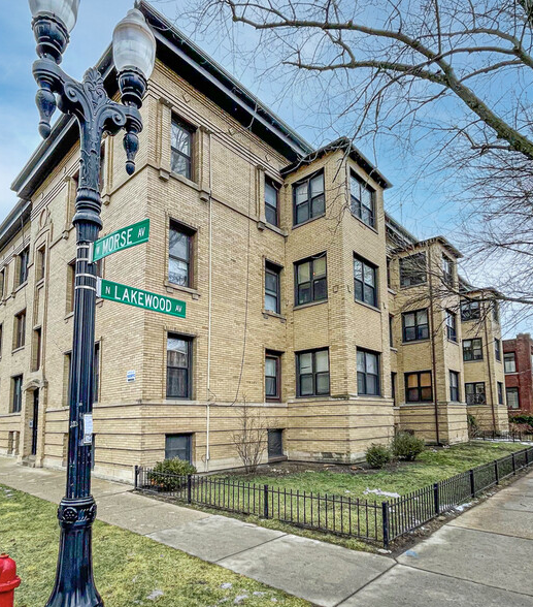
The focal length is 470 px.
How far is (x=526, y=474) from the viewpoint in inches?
573

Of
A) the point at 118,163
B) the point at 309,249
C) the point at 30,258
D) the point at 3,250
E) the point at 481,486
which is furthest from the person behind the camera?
the point at 3,250

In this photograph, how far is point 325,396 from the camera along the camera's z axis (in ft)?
52.8

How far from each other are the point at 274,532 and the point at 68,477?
14.5 ft

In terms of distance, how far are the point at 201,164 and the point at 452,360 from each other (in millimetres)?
18263

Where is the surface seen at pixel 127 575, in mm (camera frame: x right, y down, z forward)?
(-1634, 3176, 5490)

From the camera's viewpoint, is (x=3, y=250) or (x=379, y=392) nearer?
(x=379, y=392)

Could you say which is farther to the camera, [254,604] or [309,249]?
[309,249]

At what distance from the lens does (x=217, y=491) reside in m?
9.84

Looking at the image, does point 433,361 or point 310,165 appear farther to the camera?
point 433,361

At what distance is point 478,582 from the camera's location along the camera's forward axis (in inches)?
215

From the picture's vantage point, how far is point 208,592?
5031mm

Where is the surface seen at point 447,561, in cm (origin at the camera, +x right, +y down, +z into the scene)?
(232, 329, 620)

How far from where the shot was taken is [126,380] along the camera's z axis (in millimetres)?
12541

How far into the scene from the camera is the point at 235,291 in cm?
1558

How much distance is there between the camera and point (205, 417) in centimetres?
1366

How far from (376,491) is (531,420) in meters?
30.8

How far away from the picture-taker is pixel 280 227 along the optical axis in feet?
60.4

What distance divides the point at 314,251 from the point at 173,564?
12887mm

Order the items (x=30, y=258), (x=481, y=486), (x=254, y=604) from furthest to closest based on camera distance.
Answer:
(x=30, y=258), (x=481, y=486), (x=254, y=604)

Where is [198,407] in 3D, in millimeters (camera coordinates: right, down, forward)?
(-1973, 2977, 13469)

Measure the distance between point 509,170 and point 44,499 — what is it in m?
11.3

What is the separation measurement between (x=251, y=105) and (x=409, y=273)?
8.10 m
